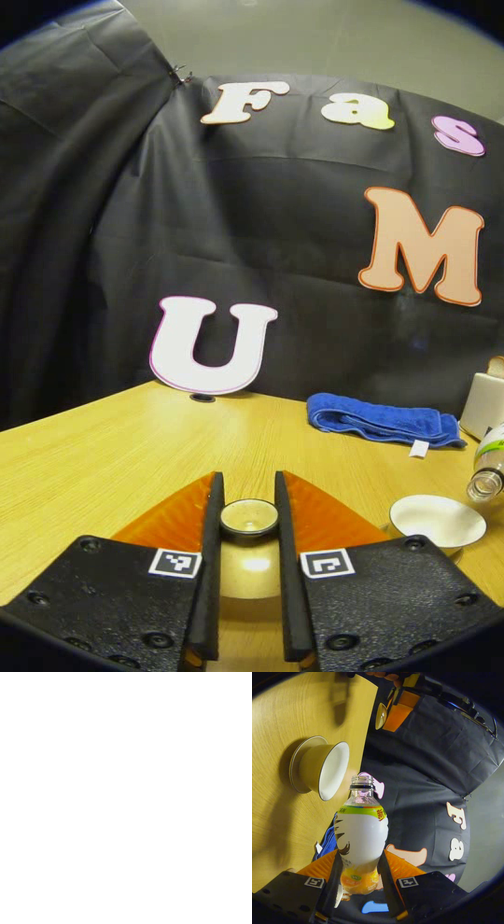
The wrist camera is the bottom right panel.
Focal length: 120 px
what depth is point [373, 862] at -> 11.3 centimeters
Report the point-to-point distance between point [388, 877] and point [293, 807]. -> 19.9 centimeters
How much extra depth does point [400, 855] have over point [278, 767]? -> 52.4 centimeters
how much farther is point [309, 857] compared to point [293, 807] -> 15.7 centimeters
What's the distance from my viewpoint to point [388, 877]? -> 8.0 centimeters
